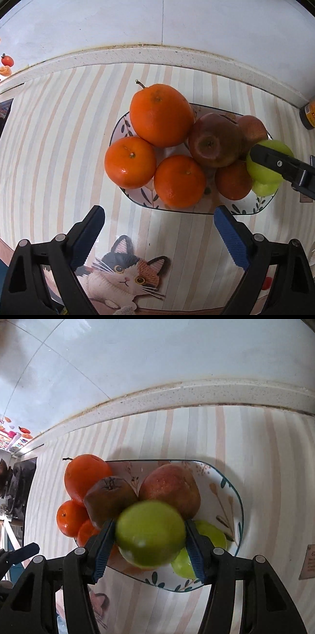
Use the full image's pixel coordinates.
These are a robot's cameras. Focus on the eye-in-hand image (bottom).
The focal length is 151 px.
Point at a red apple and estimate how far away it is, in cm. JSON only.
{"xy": [171, 488], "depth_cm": 13.2}
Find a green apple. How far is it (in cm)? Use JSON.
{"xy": [150, 532], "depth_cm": 9.0}
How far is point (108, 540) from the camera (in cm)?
9.1
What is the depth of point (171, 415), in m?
0.239
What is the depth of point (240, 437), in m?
0.177
